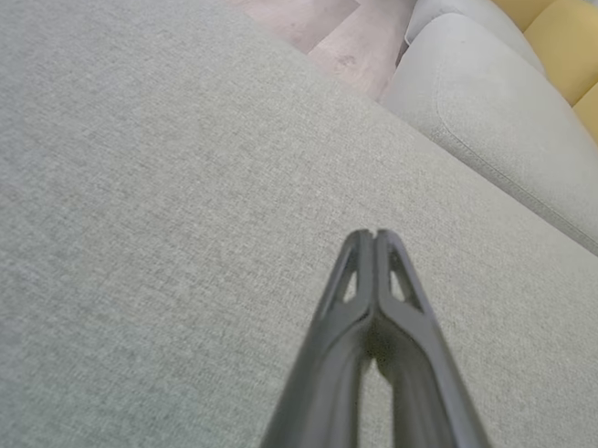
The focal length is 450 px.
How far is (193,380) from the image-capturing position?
157 millimetres

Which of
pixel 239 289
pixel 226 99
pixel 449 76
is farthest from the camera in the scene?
pixel 449 76

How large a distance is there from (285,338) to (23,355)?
85mm

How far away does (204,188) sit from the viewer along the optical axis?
0.22m

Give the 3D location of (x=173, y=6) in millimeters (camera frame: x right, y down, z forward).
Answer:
(-91, -161, 337)

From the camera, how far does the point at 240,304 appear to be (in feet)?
0.60

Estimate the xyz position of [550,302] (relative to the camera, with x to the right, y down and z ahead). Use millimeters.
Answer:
(176, 56, 292)

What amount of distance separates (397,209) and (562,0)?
8.440 ft

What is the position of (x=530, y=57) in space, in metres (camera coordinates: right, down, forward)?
(0.941, -0.686, 1.666)

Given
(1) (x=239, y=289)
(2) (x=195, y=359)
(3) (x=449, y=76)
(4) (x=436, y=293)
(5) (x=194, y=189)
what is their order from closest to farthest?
(2) (x=195, y=359)
(1) (x=239, y=289)
(5) (x=194, y=189)
(4) (x=436, y=293)
(3) (x=449, y=76)

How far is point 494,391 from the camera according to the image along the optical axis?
0.21 m

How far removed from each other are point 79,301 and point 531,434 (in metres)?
0.21

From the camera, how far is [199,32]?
1.067 feet

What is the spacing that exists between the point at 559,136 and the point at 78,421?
0.87m

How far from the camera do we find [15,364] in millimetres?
140

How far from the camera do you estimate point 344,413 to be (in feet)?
0.21

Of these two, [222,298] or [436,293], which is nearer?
[222,298]

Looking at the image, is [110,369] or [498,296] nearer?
[110,369]

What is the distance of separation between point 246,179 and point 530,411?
18.8 centimetres

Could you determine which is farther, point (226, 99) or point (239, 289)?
point (226, 99)

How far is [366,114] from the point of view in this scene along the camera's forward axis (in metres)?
0.37

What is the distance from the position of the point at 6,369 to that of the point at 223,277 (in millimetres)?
74

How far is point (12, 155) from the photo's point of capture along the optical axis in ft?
0.60
